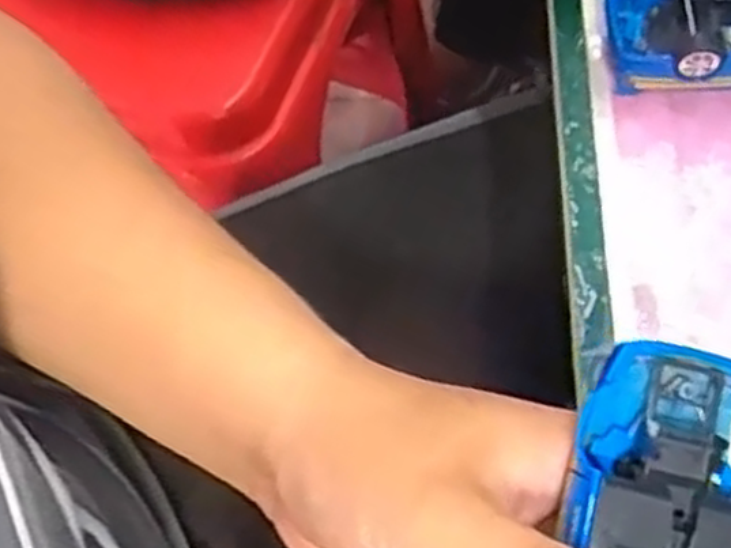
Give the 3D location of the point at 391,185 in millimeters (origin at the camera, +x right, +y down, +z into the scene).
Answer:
(14, -48, 547)

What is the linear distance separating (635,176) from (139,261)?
0.637 ft

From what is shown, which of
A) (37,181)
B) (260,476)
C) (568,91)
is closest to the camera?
(260,476)

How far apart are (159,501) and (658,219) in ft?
0.750

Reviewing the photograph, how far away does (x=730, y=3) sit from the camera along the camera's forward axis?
382 mm

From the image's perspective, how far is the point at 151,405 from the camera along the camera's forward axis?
1.096 feet

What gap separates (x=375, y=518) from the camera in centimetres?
25.5

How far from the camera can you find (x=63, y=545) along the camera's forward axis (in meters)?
0.347

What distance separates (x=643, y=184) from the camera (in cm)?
39.2

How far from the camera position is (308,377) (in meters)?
0.297

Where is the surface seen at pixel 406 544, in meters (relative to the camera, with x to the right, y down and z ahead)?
(0.011, 0.064, 0.250)

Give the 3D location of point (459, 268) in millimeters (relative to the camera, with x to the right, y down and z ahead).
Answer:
(50, -3, 527)

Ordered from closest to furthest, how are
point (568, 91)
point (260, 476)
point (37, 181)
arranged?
point (260, 476) < point (37, 181) < point (568, 91)

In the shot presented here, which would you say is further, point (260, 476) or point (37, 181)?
point (37, 181)

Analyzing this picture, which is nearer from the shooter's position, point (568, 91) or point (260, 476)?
point (260, 476)

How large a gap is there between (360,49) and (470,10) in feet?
0.430

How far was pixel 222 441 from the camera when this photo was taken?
0.313m

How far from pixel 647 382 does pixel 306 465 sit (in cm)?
9.4

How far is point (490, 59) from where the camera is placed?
3.702 feet

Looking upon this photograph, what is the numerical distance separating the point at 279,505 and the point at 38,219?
123 millimetres

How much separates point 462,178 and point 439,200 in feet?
0.058

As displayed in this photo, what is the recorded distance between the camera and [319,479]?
0.909 ft
